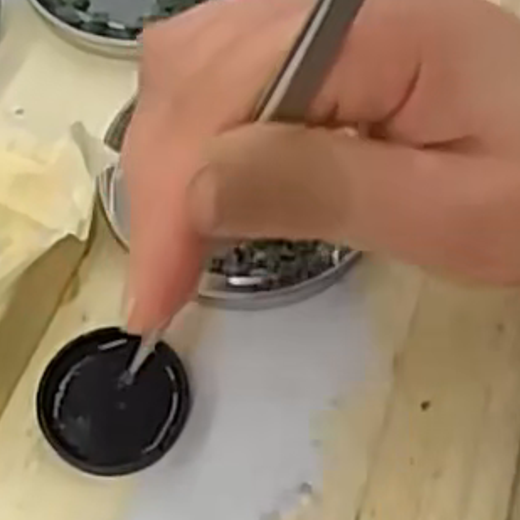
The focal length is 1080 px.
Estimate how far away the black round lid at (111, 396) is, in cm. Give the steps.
Edges: (35, 402), (191, 402)
Physical size: about 3.8 cm
Size in pixels = 191 - 35 = 156 px
Distance from the camera = focal length * physical size / size in pixels = 1080 * 3.8 / 156 = 26.3 cm
